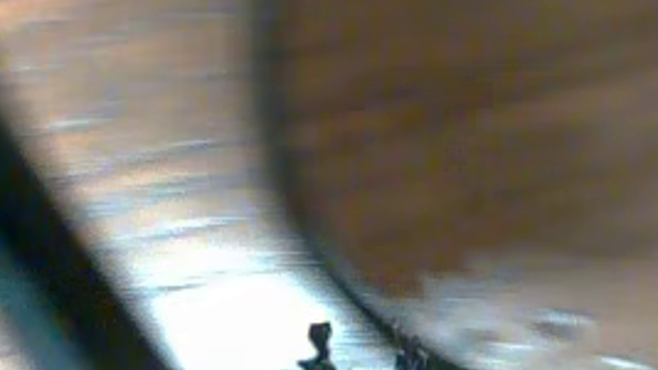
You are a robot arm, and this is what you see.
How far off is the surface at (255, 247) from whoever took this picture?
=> Estimated at 0.121m.
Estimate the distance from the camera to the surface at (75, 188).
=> Estimated at 0.121m.
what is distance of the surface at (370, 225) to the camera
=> It's 0.118m away.
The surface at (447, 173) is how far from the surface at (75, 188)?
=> 0.055m
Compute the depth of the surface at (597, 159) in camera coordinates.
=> Somewhere near 0.112m.
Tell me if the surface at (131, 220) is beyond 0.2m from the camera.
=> No.
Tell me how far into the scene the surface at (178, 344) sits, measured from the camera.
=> It's about 0.126m away.
